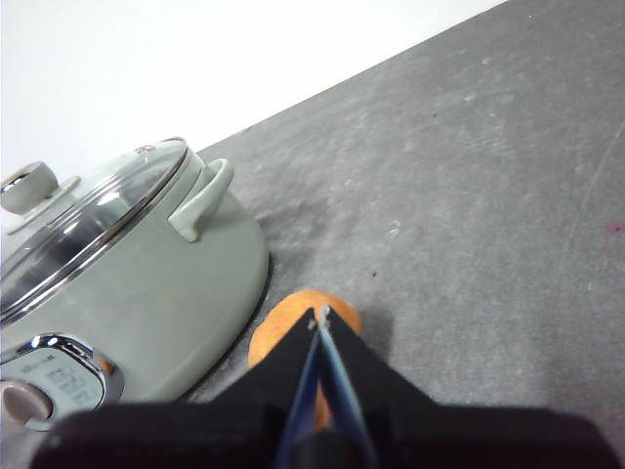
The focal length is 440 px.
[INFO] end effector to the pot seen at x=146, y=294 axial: 146 mm
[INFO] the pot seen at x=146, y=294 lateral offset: Left by 116 mm
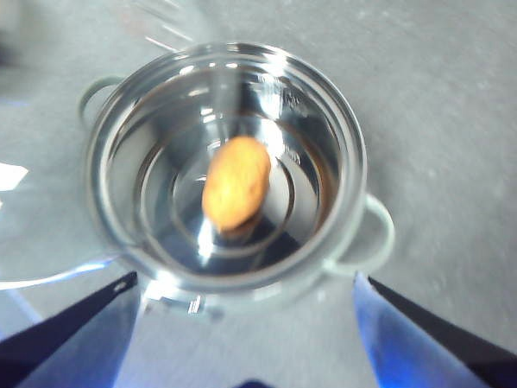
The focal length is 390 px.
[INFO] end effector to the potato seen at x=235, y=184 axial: 213 mm
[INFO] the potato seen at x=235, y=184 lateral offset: Left by 10 mm
